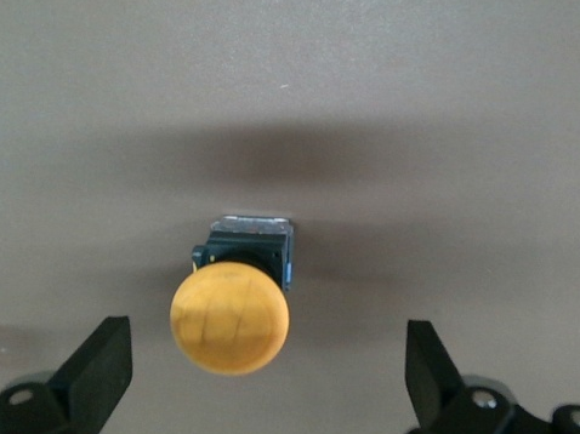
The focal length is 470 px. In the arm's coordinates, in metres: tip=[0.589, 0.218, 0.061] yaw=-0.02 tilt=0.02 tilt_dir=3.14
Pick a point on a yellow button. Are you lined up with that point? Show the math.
Yellow button: at (229, 314)
Where the gripper would land: (273, 332)
Gap right in the image ≈ -0.013 m
Gap up in the image ≈ 0.012 m
Image right, in the arm's axes = (cos(yaw), sin(yaw)) = (cos(-0.02), sin(-0.02)) = (1.000, -0.020)
Image up, in the arm's axes = (-sin(yaw), cos(yaw)) = (0.020, 1.000)
Move = gap right · image right + gap up · image up = -0.013 · (1.000, -0.020) + 0.012 · (0.020, 1.000) = (-0.013, 0.012) m
New position = tip + move = (0.589, 0.218) + (-0.013, 0.012) = (0.576, 0.230) m
Distance to move = √((-0.013)² + 0.012²) = 0.018 m
Lined up (within 0.02 m)? 0.018 < 0.02, so yes
